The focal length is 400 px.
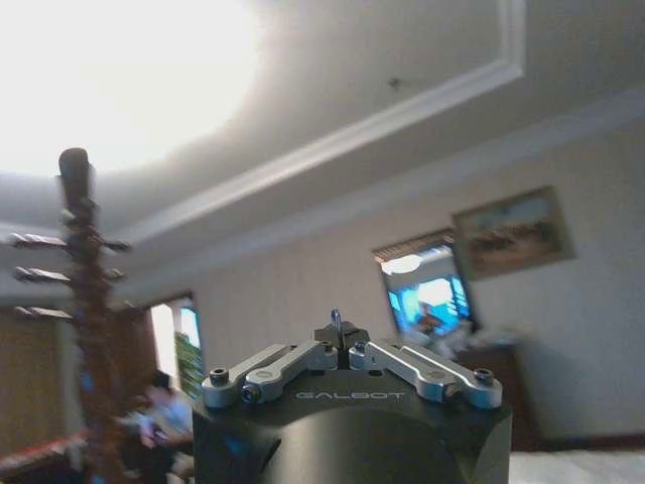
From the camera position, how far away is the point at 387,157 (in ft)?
10.726

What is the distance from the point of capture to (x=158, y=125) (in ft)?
7.900

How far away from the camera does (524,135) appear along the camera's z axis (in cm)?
333.2

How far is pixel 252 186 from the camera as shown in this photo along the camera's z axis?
3319mm

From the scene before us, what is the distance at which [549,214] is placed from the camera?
10.472 feet

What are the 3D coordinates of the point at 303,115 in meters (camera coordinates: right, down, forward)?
(-0.089, -0.871, 2.648)

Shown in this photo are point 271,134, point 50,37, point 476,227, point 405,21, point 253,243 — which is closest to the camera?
point 50,37

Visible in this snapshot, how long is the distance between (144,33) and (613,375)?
368.8 cm

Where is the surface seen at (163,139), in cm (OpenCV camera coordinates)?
(-100.7, -69.3, 258.0)

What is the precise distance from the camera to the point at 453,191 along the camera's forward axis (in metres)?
3.566

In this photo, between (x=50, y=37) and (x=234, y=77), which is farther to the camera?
(x=234, y=77)

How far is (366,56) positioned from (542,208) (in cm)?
202.2

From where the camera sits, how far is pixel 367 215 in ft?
12.856

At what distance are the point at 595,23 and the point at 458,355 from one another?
88.08 inches

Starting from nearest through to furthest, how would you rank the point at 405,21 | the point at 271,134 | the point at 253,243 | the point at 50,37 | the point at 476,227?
1. the point at 50,37
2. the point at 405,21
3. the point at 271,134
4. the point at 476,227
5. the point at 253,243

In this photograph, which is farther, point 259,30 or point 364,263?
point 364,263

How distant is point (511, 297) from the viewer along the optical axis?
3247 mm

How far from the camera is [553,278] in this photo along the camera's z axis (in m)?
3.125

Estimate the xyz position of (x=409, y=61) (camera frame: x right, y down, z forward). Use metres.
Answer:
(0.548, -1.090, 2.321)

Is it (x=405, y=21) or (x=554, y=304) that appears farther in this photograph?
(x=554, y=304)

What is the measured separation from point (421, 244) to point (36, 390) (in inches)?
179.44

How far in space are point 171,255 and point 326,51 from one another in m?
3.344

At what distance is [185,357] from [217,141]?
3126mm
